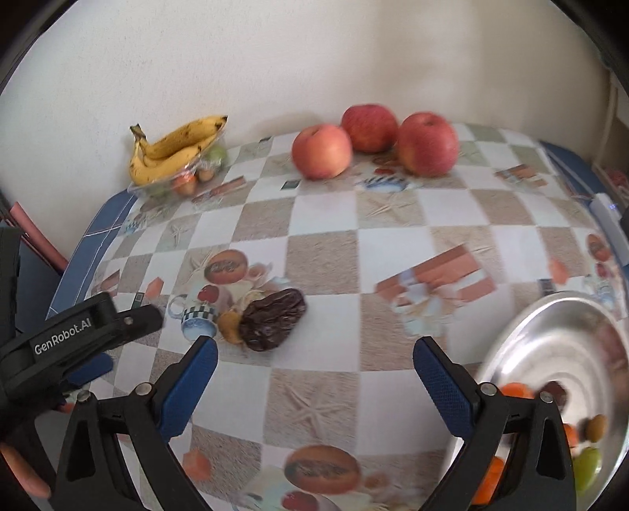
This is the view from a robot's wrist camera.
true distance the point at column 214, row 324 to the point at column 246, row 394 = 71 mm
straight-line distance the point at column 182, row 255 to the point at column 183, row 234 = 38 mm
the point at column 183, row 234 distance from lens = 276 mm
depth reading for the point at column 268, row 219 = 248 mm
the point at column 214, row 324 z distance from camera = 199 mm
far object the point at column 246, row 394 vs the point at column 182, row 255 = the point at column 182, row 255
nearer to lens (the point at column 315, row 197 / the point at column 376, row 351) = the point at column 376, row 351
